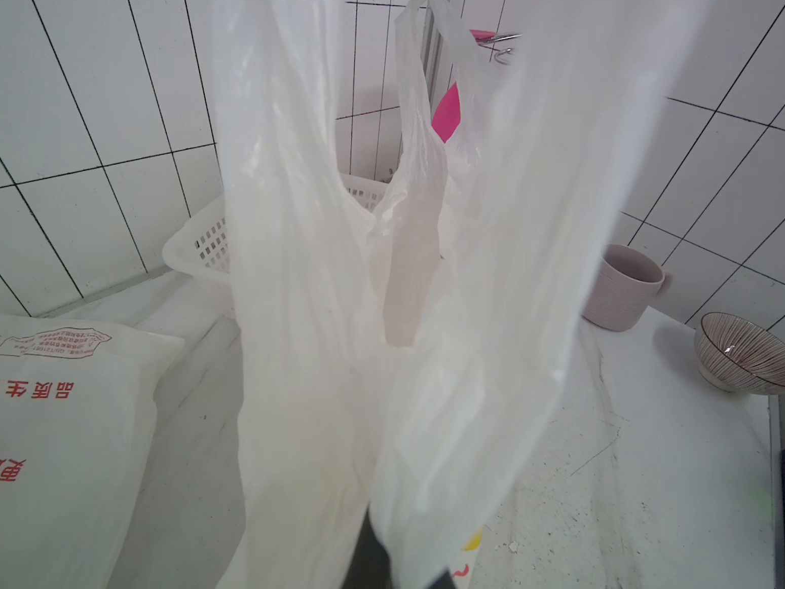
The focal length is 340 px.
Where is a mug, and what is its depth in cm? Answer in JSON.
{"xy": [634, 281], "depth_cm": 44.7}
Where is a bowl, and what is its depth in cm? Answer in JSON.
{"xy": [749, 351], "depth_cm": 45.4}
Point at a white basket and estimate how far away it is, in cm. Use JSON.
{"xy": [194, 250], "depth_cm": 38.0}
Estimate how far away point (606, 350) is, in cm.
47.0
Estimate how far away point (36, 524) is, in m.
0.24
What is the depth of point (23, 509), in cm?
24.9
